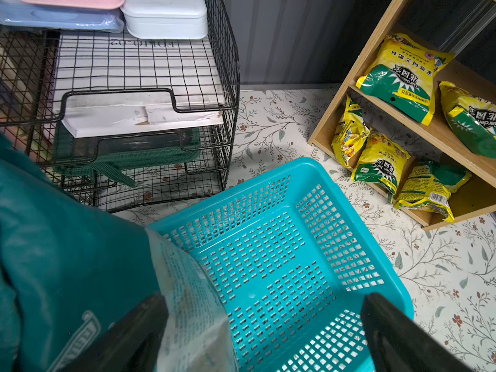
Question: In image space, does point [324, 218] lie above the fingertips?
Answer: Yes.

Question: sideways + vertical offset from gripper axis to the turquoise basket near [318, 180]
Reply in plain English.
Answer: Move 3.7 inches to the right and 2.3 inches down.

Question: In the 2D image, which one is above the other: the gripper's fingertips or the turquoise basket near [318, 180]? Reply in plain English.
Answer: In the 2D image, the turquoise basket near [318, 180] is above the gripper's fingertips.

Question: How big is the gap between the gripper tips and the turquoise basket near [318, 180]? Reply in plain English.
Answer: The gap is 10.6 inches.

